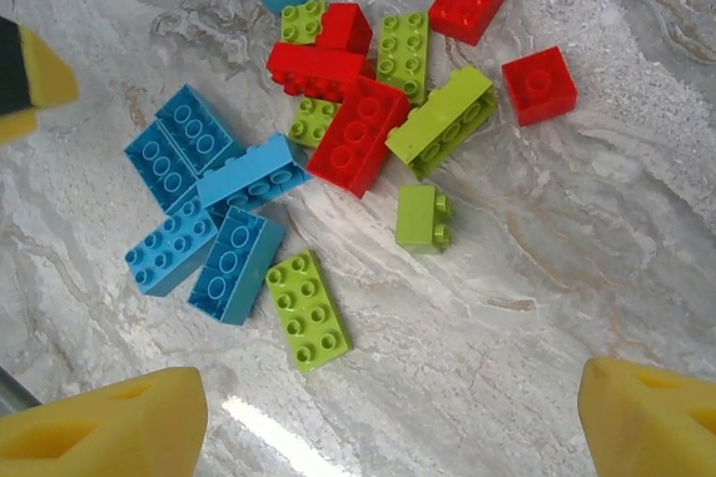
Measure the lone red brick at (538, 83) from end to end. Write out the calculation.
Actual size ≈ 3.6 cm
Edge pixels: (529, 56), (551, 118)
Apparent size = sqrt((551 - 529)^2 + (118 - 56)^2) = 66 px
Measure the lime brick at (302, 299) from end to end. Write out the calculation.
Actual size ≈ 6.2 cm
Edge pixels: (287, 260), (327, 362)
Apparent size = sqrt((327 - 287)^2 + (362 - 260)^2) = 110 px
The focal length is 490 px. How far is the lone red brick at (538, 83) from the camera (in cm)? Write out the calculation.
Depth = focal length * actual size / apparent size = 490 * 3.6 / 66 = 26.7 cm
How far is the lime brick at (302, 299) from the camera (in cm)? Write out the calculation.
Depth = focal length * actual size / apparent size = 490 * 6.2 / 110 = 27.6 cm
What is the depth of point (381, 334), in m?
0.272
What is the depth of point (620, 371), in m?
0.082
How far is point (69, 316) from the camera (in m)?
0.335
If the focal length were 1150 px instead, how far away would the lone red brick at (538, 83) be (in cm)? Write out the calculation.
Depth = focal length * actual size / apparent size = 1150 * 3.6 / 66 = 62.7 cm
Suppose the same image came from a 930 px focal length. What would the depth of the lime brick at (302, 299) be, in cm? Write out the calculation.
Depth = focal length * actual size / apparent size = 930 * 6.2 / 110 = 52.4 cm
